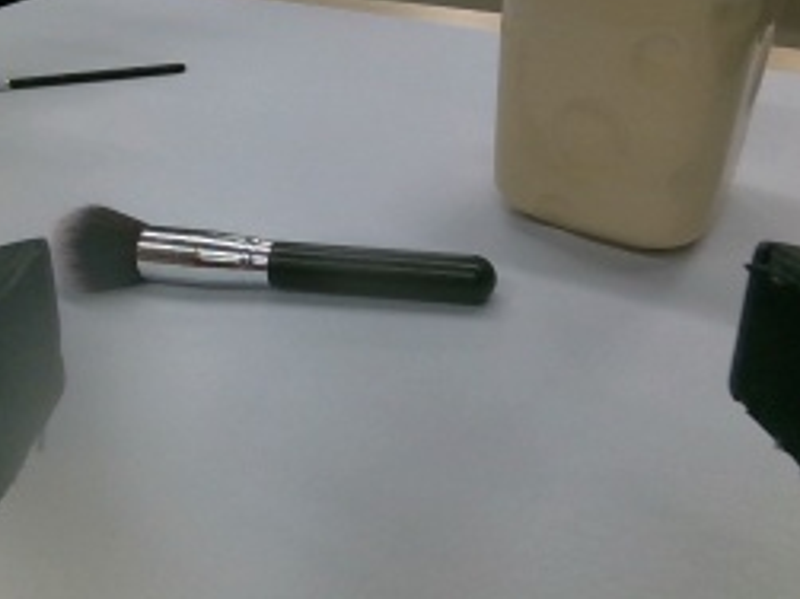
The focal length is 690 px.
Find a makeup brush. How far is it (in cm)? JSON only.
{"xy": [125, 253], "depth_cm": 25.5}
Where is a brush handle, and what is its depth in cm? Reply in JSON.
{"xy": [390, 272], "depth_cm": 24.1}
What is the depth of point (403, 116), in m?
0.372
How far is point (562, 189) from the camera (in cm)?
25.9
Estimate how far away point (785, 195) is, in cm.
28.1
